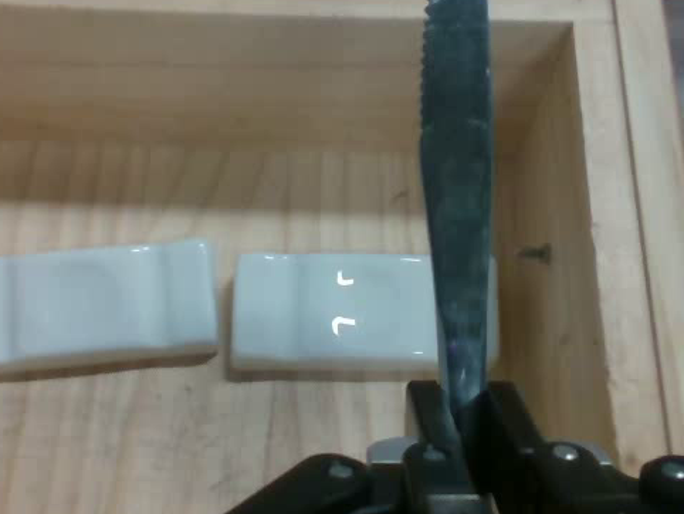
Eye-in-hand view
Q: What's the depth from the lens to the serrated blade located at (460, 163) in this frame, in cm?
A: 17.5 centimeters
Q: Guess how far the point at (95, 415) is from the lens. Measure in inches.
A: 12.9 inches
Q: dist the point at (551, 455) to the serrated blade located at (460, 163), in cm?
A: 6.3 centimeters
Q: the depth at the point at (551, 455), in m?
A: 0.138 meters
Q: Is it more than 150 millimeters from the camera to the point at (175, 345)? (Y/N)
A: Y
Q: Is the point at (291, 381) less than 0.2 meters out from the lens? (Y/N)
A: N
